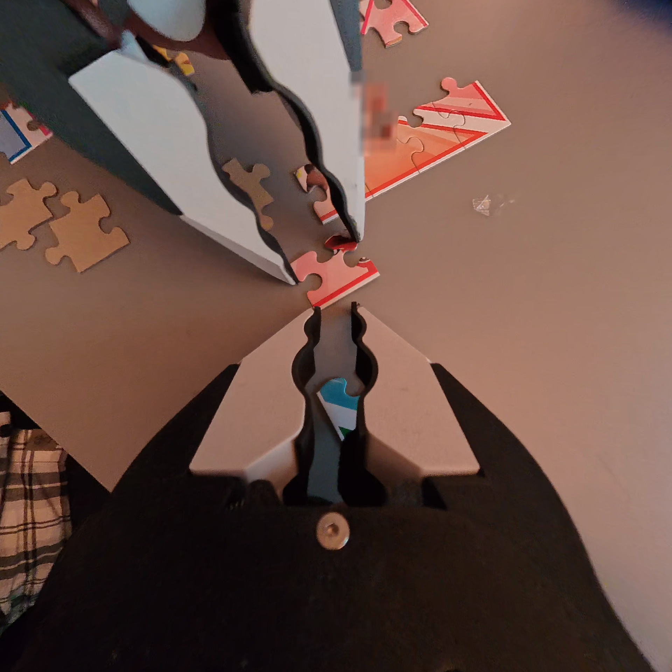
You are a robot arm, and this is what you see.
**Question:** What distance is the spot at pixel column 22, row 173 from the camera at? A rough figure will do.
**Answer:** Roughly 7 inches.

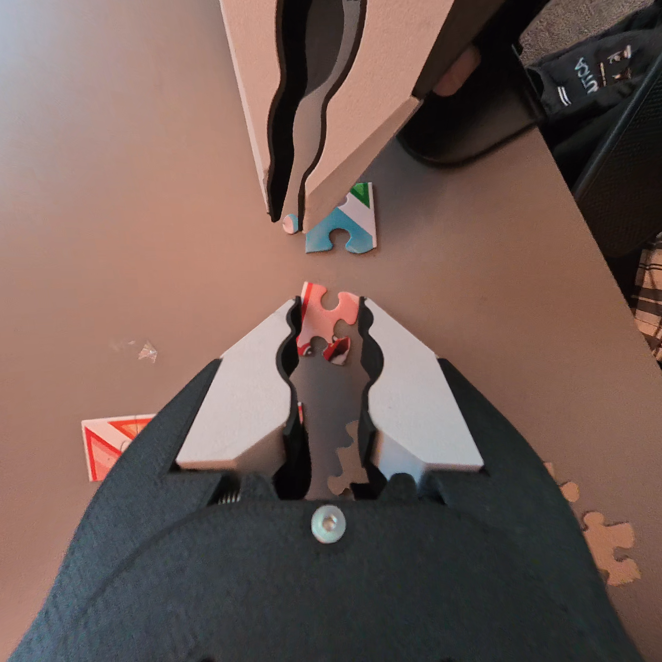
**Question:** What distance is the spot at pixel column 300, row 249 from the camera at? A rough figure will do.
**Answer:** Roughly 6 inches.

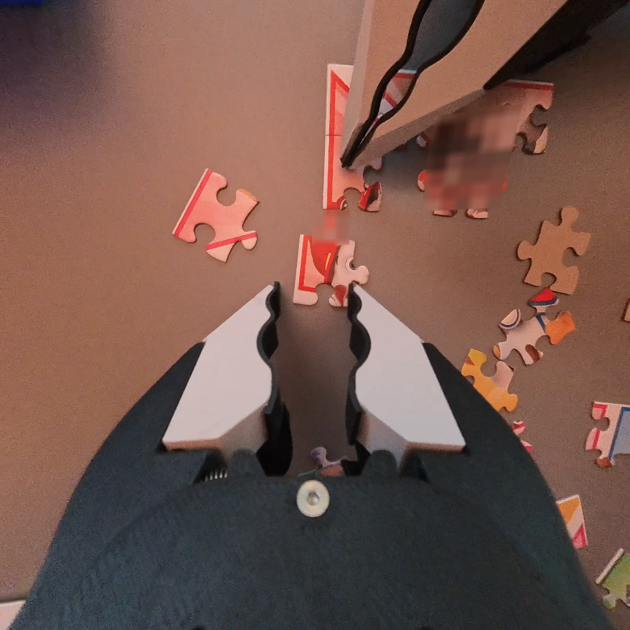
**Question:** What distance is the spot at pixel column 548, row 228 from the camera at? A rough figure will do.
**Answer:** Roughly 6 inches.

